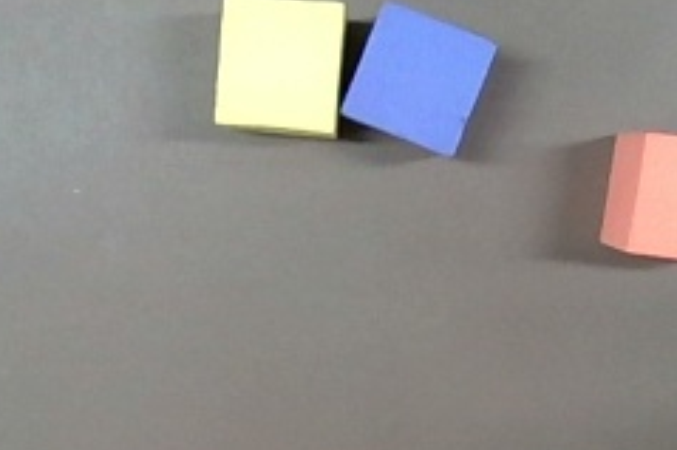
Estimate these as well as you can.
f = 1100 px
Someone behind the camera has a finger on the purple block @ (423,66). Should I tell them to slide it right or left to reach the yellow block @ (279,43)?
[a] right
[b] left
Answer: b
Seen by the camera, which item is not farther right, the purple block @ (423,66) or the yellow block @ (279,43)?
[a] the purple block
[b] the yellow block
Answer: b
